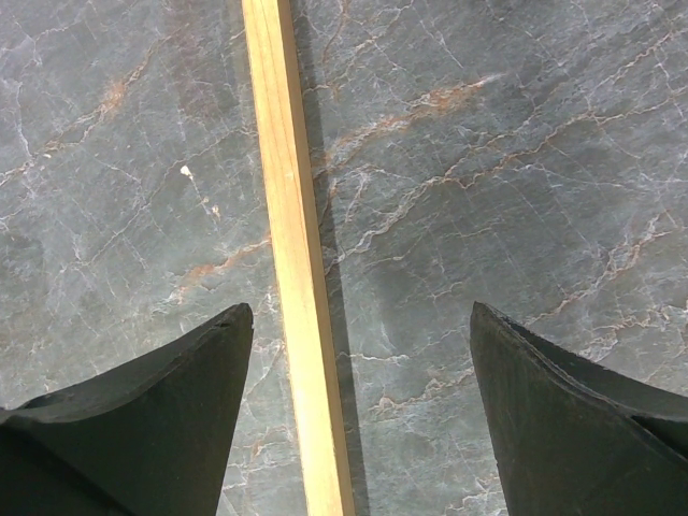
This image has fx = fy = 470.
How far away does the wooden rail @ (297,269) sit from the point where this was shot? approximately 20.0 cm
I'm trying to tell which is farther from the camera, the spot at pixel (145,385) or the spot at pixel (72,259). the spot at pixel (72,259)
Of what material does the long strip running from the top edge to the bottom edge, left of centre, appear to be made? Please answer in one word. Wood
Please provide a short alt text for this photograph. A long strip of pale wood lies on a grey, veined stone-like surface in front of two dark gripper fingers.
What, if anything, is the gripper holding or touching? The gripper does not appear to be holding anything, as its fingers are open and apart.
